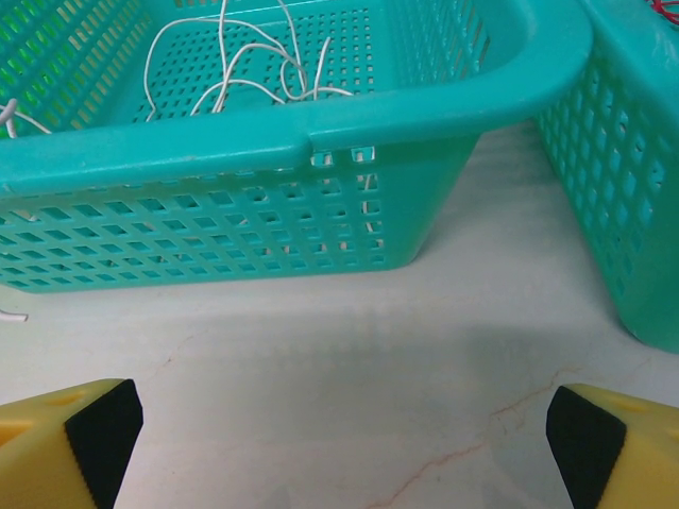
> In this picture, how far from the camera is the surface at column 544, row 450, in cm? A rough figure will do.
It's roughly 13 centimetres from the lens.
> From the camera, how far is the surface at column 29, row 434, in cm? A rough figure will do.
That's 7 centimetres.
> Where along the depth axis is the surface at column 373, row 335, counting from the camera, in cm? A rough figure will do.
The depth is 17 centimetres.
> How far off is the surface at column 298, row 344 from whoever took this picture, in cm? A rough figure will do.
It's about 17 centimetres away.
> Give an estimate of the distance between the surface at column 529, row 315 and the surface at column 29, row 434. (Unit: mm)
Roughly 157 millimetres.
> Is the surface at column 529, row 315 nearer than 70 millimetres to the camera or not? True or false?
False
